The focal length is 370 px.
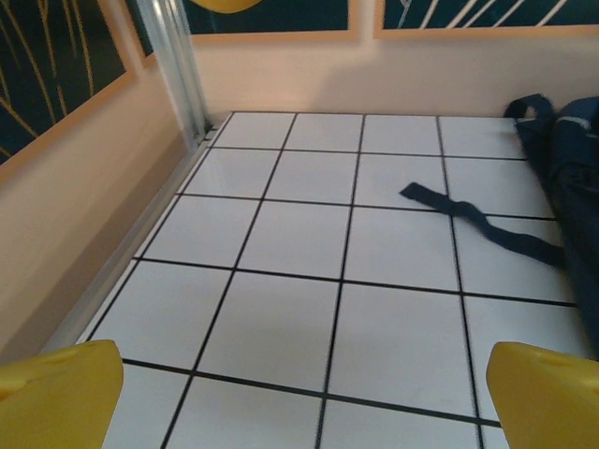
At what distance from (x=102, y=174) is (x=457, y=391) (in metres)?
0.399

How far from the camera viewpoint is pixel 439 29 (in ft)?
1.448

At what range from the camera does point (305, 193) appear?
41.5 cm

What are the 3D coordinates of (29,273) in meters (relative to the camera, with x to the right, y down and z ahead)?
(-0.242, 0.042, 0.331)

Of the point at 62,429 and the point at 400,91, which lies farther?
the point at 400,91

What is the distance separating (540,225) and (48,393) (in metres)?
0.398

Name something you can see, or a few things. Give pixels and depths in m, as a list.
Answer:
- loose strap [477,220]: 0.353 m
- bag [571,178]: 0.319 m

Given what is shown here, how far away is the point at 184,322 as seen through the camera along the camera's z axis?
1.011ft

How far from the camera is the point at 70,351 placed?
0.272 ft

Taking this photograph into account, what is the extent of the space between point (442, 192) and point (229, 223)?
22.9cm

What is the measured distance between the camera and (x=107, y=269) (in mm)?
381

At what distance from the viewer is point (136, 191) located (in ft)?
1.522

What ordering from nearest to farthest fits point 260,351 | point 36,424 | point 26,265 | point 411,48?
point 36,424, point 260,351, point 26,265, point 411,48

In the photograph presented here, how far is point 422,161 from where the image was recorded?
0.440m

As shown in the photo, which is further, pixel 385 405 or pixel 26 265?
pixel 26 265

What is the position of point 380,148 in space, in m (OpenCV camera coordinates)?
(0.104, -0.099, 0.467)

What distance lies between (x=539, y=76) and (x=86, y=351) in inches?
21.66

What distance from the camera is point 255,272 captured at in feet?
1.115
